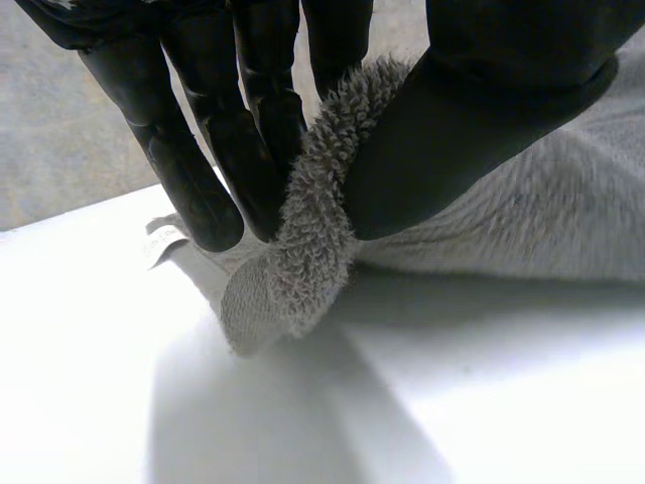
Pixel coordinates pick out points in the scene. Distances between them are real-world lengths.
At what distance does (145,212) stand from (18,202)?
23.2cm

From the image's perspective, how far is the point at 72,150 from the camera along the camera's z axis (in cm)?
57.3

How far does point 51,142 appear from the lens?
1.839 ft

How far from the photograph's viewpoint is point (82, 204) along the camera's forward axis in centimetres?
60.0

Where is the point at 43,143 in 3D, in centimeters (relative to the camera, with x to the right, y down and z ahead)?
(-39.8, -14.5, 55.8)

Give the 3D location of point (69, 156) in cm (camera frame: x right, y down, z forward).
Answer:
(-37.3, -13.0, 57.4)

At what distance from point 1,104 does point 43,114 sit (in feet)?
0.154

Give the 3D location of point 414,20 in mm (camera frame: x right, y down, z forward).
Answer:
(159, -392, 684)

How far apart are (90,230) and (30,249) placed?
72mm

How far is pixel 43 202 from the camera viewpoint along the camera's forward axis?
58.3cm

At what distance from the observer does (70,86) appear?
1.789 feet

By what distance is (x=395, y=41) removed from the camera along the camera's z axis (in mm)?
686

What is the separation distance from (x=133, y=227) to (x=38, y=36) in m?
0.305

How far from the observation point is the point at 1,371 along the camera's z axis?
24.1 centimetres

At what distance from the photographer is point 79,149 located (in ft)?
1.889

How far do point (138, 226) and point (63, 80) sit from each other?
10.52 inches

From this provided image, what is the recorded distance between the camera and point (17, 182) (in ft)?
1.847

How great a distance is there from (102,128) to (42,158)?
0.304 feet
